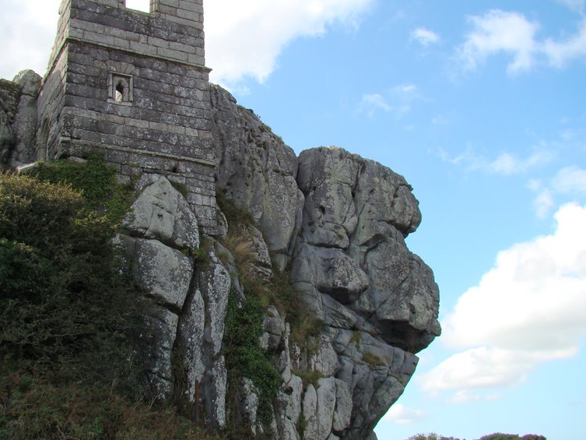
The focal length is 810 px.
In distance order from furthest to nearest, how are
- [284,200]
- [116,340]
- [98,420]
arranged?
[284,200], [116,340], [98,420]

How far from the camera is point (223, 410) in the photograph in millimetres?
16490

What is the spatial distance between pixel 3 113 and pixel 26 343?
8973 millimetres

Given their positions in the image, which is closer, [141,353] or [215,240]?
[141,353]

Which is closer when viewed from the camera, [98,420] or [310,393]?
[98,420]

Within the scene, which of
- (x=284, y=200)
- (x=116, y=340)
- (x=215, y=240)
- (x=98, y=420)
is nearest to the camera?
(x=98, y=420)

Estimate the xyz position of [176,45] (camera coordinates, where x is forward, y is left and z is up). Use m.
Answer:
(20.52, 2.97, 4.44)

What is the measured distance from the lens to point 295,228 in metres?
23.3

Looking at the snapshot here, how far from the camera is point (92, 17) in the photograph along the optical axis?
64.5 ft

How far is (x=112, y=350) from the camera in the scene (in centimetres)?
1472

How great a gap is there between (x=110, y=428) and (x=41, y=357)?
1.91 m

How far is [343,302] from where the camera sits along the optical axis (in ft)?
76.2

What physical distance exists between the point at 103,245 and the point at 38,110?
693 cm

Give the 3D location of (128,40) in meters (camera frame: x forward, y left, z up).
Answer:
(19.90, 4.06, 4.45)

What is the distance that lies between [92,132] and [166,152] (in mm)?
1815

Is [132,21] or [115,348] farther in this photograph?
[132,21]

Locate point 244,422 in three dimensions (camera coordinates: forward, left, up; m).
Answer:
(16.84, 1.00, -4.19)

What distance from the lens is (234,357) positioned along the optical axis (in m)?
17.5

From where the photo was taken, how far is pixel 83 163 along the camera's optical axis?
58.9 ft

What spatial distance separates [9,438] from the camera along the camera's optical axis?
1178 cm

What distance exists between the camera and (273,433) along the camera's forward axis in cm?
1734

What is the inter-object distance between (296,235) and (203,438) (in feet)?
31.7

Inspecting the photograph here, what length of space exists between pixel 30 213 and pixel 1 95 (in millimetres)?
7432
